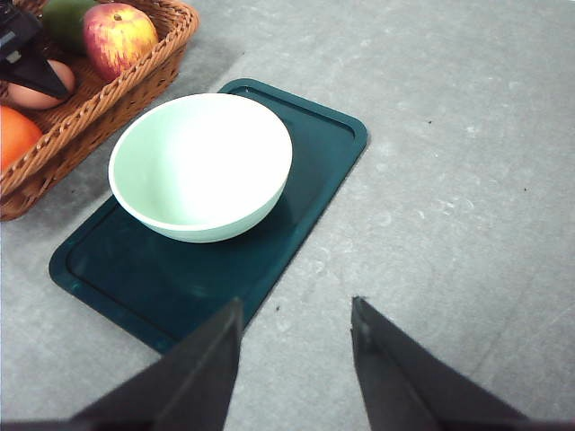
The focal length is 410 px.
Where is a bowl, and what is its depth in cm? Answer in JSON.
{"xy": [199, 165], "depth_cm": 35.0}
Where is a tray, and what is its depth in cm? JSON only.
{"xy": [305, 171], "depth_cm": 36.7}
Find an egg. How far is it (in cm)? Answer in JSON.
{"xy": [34, 99], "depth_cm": 38.0}
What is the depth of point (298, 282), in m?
0.312
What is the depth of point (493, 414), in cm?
6.8
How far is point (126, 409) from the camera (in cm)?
7.0
